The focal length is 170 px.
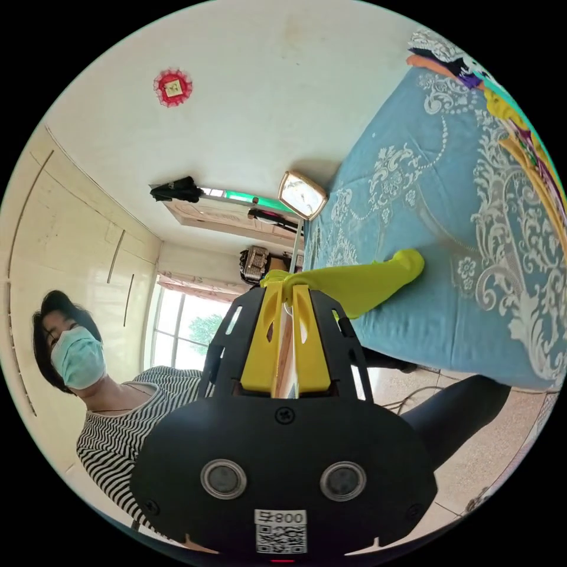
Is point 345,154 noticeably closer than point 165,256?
Yes

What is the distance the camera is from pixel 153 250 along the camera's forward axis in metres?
3.023

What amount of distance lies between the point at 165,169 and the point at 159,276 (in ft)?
9.942

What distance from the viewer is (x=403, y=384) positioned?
28.25 inches

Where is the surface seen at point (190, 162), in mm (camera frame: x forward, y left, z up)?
(1008, 797, 1057)

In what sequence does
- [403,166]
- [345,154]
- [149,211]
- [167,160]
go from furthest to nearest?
[149,211]
[167,160]
[345,154]
[403,166]

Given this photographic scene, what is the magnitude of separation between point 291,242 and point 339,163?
174.0 cm

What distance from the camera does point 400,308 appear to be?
34.4 centimetres

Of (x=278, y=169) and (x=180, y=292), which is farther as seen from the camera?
(x=180, y=292)

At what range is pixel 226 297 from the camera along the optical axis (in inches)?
133.43

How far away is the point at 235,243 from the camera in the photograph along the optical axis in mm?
2845

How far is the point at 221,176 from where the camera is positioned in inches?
47.35

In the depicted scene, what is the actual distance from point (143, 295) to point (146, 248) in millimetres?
1109

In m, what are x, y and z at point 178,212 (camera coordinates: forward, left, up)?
(1.988, 1.585, 1.122)

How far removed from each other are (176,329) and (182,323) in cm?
25.5

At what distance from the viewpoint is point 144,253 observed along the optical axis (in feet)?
8.995

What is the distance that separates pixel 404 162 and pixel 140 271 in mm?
4271

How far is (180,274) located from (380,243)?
12.761 ft

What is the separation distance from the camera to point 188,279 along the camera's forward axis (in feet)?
10.693

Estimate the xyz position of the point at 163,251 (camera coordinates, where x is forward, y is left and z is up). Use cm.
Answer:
(326.8, 290.4, 88.9)

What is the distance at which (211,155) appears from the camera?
0.948 metres

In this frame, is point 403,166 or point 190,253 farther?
point 190,253

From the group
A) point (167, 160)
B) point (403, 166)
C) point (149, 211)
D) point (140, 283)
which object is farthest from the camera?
point (140, 283)
